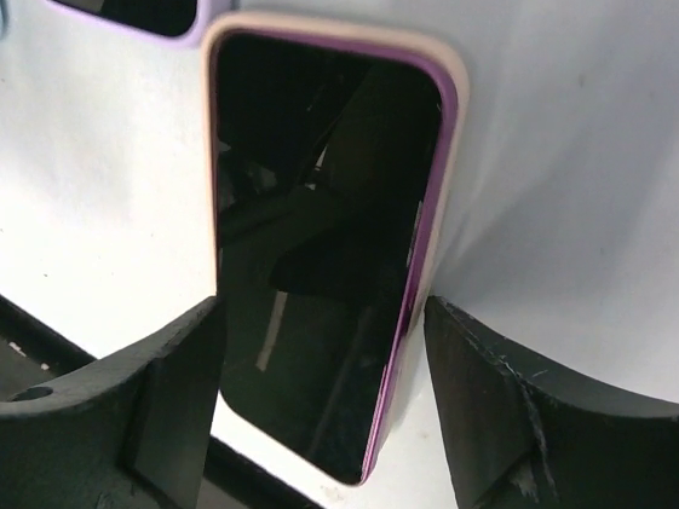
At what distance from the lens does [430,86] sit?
0.346 ft

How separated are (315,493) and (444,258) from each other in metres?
0.152

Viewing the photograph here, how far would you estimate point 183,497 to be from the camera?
4.11 inches

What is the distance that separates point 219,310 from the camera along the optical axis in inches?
5.46

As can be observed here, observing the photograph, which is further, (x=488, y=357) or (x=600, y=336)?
(x=600, y=336)

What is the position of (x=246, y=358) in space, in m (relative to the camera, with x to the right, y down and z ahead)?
(-0.035, 0.039, 0.177)

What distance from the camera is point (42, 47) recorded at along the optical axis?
173 mm

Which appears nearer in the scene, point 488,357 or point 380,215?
point 488,357

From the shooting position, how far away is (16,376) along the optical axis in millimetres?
325

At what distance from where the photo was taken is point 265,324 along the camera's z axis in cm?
16.4

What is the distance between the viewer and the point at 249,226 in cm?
14.8

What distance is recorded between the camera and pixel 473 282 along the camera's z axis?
0.139 meters

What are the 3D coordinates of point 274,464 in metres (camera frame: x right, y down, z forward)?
(-0.032, 0.104, 0.234)

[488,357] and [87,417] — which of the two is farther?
[488,357]

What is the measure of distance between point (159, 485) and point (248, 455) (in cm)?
16.2

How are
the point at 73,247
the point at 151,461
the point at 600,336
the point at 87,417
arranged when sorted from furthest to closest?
the point at 73,247 → the point at 600,336 → the point at 151,461 → the point at 87,417

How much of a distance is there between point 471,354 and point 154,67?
134 mm

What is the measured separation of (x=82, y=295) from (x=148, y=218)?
0.084 metres

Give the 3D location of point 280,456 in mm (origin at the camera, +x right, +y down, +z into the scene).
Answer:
(-29, 98, 228)

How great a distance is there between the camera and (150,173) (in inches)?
7.02

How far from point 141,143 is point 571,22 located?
14.3 cm

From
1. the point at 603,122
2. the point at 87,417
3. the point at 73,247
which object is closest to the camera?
the point at 87,417

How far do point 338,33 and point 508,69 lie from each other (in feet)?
0.140
